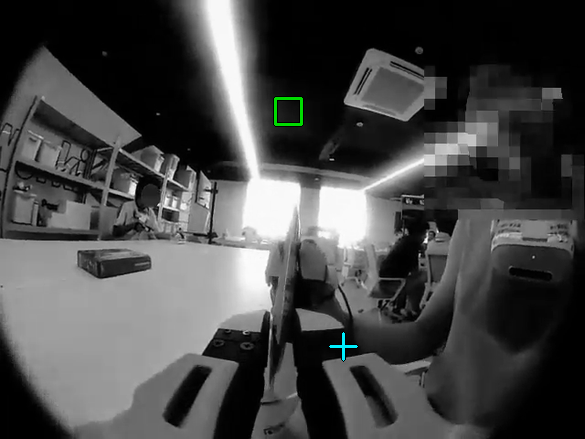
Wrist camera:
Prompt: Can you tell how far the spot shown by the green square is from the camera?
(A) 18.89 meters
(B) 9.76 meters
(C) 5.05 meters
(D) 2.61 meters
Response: (D) 2.61 meters

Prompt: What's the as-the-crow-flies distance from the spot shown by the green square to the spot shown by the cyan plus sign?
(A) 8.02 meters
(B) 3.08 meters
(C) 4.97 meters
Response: (B) 3.08 meters

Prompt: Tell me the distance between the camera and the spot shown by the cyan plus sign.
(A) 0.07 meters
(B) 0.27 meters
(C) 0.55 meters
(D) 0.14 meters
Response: (A) 0.07 meters

